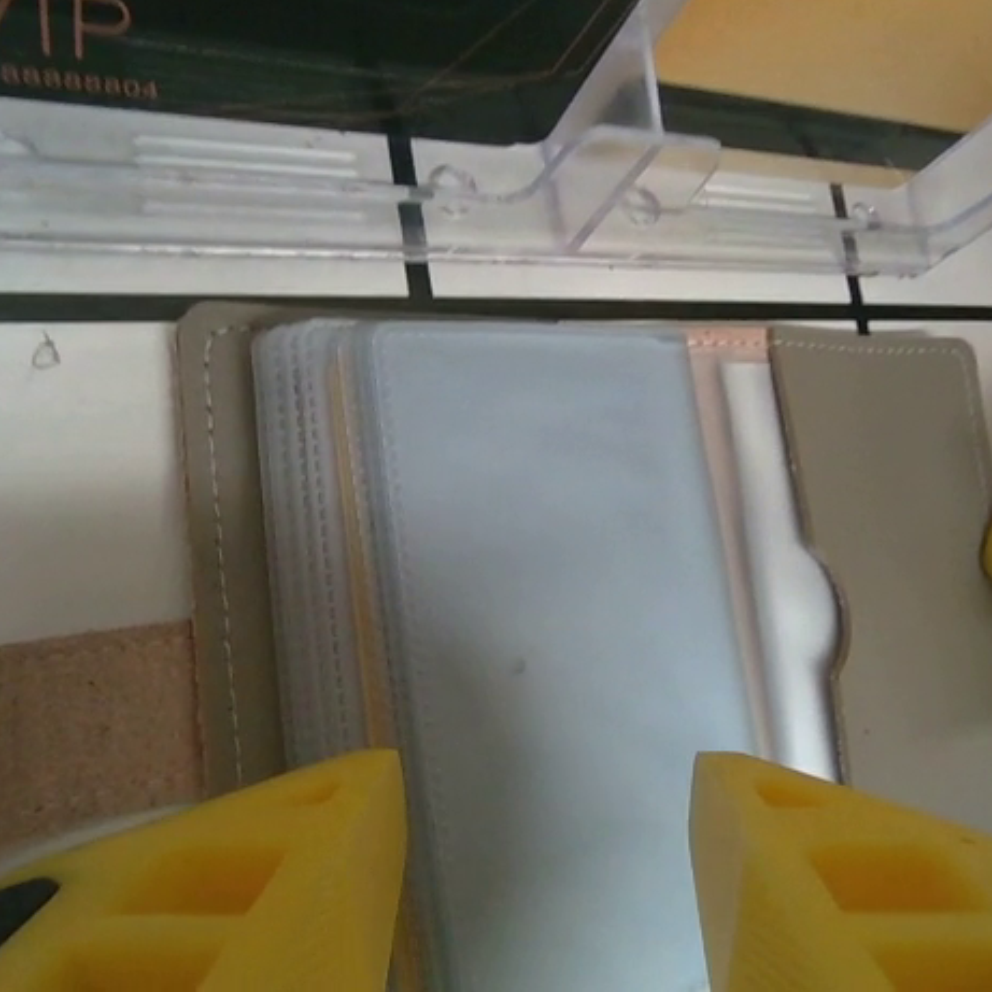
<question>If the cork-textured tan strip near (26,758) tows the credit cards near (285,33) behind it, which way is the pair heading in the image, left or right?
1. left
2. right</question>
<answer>1</answer>
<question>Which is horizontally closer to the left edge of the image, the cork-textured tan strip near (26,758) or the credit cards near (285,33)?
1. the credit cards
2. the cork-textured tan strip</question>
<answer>2</answer>
